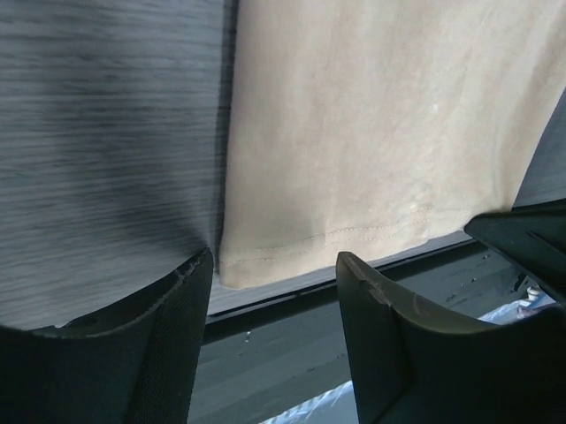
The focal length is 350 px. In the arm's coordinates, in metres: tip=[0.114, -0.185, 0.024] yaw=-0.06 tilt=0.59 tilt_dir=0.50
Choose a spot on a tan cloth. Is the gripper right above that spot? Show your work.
Tan cloth: pixel (390, 119)
Going straight down, the gripper lands at: (264, 242)
Offset right in the picture ~ 0.065 m
Offset up in the picture ~ 0.047 m
Picture right, in the arm's axes = (cos(yaw), sin(yaw)) = (cos(-0.06), sin(-0.06)) = (0.998, -0.060)
Picture up, in the arm's axes = (-sin(yaw), cos(yaw)) = (0.060, 0.998)
Move = offset right * picture right + offset up * picture up = 0.065 * (0.998, -0.060) + 0.047 * (0.060, 0.998) = (0.068, 0.043) m
New position = tip + move = (0.114, -0.185) + (0.068, 0.043) = (0.182, -0.142) m
Distance to move = sqrt(0.068**2 + 0.043**2) = 0.080 m
Lined up (within 0.02 m)? 0.080 >= 0.02, so no
